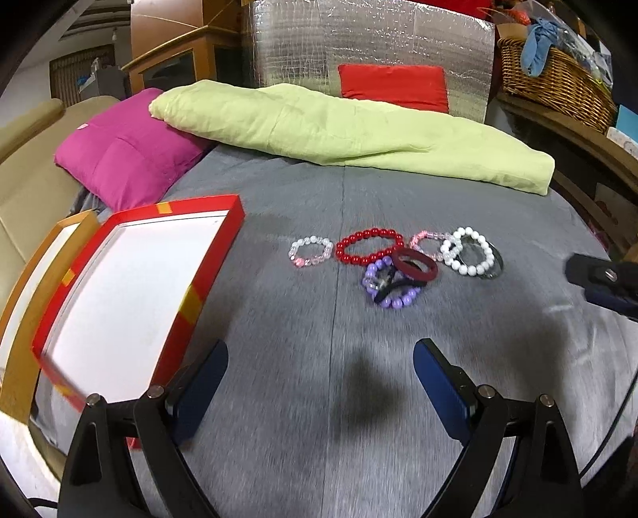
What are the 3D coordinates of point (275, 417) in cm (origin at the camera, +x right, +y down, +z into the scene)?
(-2.9, 9.5, 14.1)

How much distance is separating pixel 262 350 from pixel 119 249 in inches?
11.08

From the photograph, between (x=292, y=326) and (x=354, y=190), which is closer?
(x=292, y=326)

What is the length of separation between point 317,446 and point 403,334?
10.4 cm

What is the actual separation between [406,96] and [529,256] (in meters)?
0.76

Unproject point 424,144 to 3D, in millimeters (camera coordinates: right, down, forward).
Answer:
(197, -241, 380)

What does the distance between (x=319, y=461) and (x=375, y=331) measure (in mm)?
105

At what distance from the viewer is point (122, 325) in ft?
0.60

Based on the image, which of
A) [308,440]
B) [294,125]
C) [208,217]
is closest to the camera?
[308,440]

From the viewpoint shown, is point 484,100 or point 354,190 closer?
point 354,190

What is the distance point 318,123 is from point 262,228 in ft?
0.80

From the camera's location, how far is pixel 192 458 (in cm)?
11.6

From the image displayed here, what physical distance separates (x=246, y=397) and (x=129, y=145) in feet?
1.62

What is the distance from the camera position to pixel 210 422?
0.14 meters

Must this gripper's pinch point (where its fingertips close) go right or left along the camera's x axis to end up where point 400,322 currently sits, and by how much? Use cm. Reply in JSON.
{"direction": "right", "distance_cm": 6.6}

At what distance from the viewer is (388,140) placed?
37.8 centimetres

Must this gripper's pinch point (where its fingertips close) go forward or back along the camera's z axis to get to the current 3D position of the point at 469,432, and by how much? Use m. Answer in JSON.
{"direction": "back", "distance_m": 0.077}

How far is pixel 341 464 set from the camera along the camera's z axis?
0.12 metres

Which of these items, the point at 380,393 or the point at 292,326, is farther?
the point at 292,326

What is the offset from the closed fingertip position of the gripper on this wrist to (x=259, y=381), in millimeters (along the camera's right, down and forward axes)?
(-42, 42, 27)

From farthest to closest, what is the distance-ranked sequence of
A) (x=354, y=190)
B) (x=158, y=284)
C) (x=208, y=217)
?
(x=354, y=190) → (x=208, y=217) → (x=158, y=284)

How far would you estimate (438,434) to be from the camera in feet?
0.41

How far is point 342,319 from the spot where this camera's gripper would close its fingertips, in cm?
6.4

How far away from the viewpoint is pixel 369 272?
0.720ft

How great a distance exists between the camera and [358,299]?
205 mm

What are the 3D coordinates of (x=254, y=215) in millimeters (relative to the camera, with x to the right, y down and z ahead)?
(-82, -74, 301)

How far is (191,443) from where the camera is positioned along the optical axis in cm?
12.4
